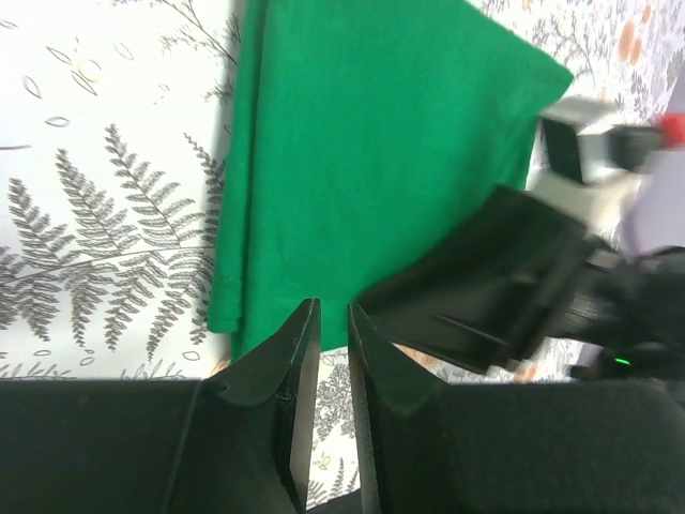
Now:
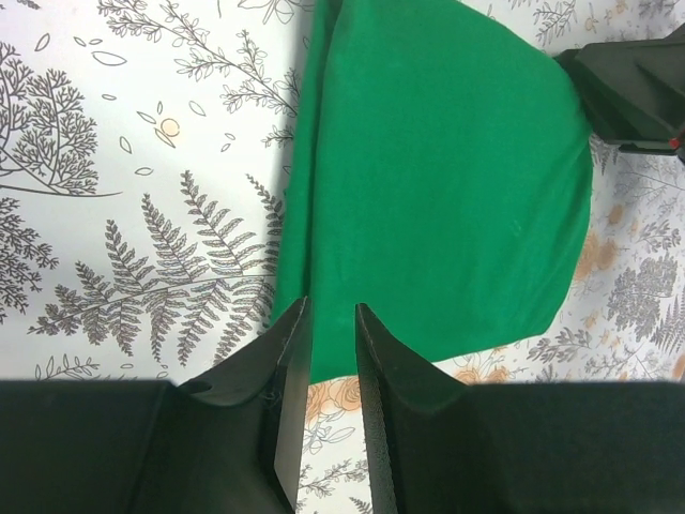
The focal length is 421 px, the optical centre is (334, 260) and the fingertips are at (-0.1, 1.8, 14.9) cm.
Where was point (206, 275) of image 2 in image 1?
[137, 247]
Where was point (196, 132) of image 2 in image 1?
[123, 79]
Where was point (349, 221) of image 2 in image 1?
[291, 195]
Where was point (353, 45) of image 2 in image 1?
[295, 1]
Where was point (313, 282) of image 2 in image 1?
[251, 260]
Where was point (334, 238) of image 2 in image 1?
[275, 214]
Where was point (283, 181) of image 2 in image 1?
[224, 143]
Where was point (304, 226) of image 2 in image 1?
[243, 201]
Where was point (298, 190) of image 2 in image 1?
[237, 160]
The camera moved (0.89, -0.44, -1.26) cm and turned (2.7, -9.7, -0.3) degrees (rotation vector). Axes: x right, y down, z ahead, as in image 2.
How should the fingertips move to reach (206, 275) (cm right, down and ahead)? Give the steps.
Same point in image 1: (137, 247)
Lens distortion: small
With the camera's turn undone = (137, 247) rotated by (-2.7, 9.7, 0.3) degrees = (218, 266)
Parallax in x = 218 - 206 = 12 px
Pixels from centre = 218 - 334 = -116 px
Depth = (focal length * move right - pixels from centre * move ahead) / parallax = (421 * 0.89 - (-116) * (-1.26)) / 12 = (374.69 - 146.16) / 12 = 228.53 / 12 = 19.0 cm
Right of the camera = (x - centre x) * depth / focal length = (206 - 334) * 19.0 / 421 = -5.8 cm
Down from the camera = (y - centre y) * depth / focal length = (275 - 260) * 19.0 / 421 = 0.7 cm
From the fingertips = (right, down, depth) - fingertips = (-5.8, 0.7, 19.0) - (-0.1, 1.8, 14.9) = (-5.7, -1.1, 4.1) cm
Between the fingers? no
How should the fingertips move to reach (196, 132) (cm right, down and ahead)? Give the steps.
Same point in image 1: (123, 79)
Lens distortion: small
With the camera's turn undone = (123, 79) rotated by (-2.7, 9.7, 0.3) degrees = (210, 112)
Parallax in y = 112 - 132 = -20 px
Pixels from centre = 112 - 260 = -148 px
Depth = (focal length * move down - pixels from centre * move ahead) / parallax = (421 * (-0.44) - (-148) * (-1.26)) / (-20) = (-185.24 - 186.48) / (-20) = -371.72 / (-20) = 18.6 cm
Right of the camera = (x - centre x) * depth / focal length = (196 - 334) * 18.6 / 421 = -6.1 cm
Down from the camera = (y - centre y) * depth / focal length = (132 - 260) * 18.6 / 421 = -5.7 cm
From the fingertips = (right, down, depth) - fingertips = (-6.1, -5.7, 18.6) - (-0.1, 1.8, 14.9) = (-6.0, -7.5, 3.7) cm
Between the fingers? no
